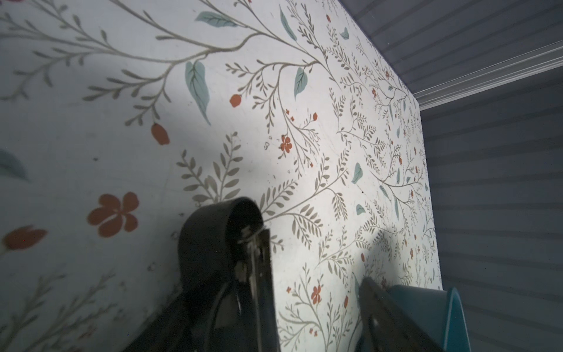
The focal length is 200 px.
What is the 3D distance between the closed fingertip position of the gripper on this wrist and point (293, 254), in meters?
0.053

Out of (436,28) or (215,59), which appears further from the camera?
(436,28)

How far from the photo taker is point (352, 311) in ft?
0.624

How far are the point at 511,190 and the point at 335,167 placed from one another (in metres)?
0.522

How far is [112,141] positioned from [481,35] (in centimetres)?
58.1

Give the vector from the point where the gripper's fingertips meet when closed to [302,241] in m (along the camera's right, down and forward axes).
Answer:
(0.017, -0.003, 0.060)

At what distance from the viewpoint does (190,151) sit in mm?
103

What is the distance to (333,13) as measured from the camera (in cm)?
23.6

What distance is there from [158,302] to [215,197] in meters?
0.050

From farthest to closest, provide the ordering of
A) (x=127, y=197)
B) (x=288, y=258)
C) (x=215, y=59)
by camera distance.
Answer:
(x=288, y=258) → (x=215, y=59) → (x=127, y=197)

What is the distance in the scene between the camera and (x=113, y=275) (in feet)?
0.253

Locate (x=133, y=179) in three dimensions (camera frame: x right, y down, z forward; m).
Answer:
(-0.064, 0.001, 0.085)

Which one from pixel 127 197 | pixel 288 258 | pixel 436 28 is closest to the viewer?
pixel 127 197

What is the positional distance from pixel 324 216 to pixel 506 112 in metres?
0.585

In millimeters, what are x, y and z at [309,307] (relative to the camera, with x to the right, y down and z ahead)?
(21, 94, 151)

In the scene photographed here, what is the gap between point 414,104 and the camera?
483 millimetres

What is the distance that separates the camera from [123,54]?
88 millimetres

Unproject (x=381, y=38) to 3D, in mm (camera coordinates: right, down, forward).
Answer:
(188, -241, 370)

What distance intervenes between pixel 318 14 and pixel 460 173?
53.9 centimetres

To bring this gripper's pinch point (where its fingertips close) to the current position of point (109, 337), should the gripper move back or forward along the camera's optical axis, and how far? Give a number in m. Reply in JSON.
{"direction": "back", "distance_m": 0.020}

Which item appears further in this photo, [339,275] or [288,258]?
[339,275]

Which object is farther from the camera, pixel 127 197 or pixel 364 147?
pixel 364 147

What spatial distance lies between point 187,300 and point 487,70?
2.309ft

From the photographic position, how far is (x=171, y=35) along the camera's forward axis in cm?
10.3

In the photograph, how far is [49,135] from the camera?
0.070 meters

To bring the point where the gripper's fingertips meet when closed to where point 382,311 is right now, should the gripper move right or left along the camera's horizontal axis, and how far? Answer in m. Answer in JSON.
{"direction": "right", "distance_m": 0.037}

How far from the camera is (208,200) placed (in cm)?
10.6
